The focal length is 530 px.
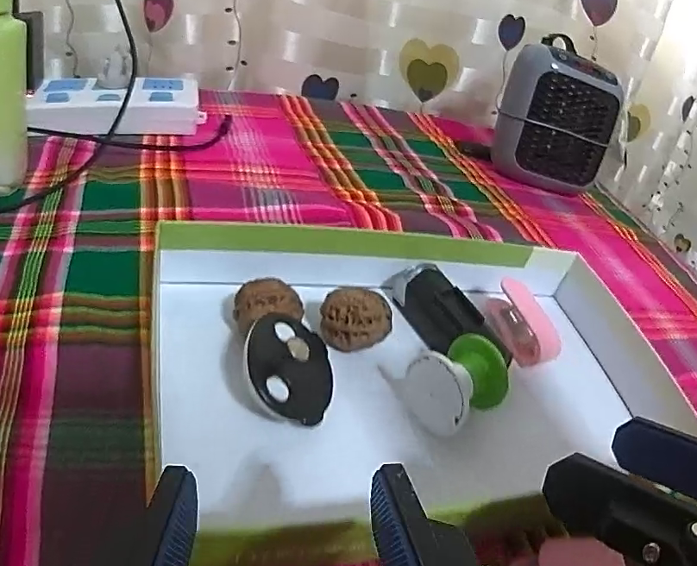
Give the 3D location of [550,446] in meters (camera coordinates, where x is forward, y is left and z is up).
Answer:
(0.222, -0.094, -0.071)

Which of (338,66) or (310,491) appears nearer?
(310,491)

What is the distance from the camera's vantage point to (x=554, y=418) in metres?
0.237

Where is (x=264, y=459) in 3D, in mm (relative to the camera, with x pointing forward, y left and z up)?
(181, 30, -63)

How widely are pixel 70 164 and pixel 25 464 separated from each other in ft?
0.764

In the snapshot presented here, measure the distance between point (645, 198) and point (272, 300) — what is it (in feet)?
2.477

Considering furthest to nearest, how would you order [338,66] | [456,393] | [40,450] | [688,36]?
[688,36], [338,66], [456,393], [40,450]

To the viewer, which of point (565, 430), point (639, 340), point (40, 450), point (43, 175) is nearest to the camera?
point (40, 450)

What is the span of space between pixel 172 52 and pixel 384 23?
228 mm

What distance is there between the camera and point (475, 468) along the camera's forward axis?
7.97 inches

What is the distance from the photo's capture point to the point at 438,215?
365 mm

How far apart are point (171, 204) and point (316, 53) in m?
0.304

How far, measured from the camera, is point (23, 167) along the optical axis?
284 mm

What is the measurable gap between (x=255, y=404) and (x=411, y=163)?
29.7cm

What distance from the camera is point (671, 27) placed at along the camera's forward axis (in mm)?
579

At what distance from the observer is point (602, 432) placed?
237 millimetres

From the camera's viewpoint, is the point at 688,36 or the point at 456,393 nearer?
the point at 456,393

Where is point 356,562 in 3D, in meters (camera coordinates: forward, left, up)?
(0.156, -0.005, -0.090)

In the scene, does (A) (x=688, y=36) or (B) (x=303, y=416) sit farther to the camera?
(A) (x=688, y=36)

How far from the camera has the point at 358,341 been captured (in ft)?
0.737

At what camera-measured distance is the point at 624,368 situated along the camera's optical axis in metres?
0.261

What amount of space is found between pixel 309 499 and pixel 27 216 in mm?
225

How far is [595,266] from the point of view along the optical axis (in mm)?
383
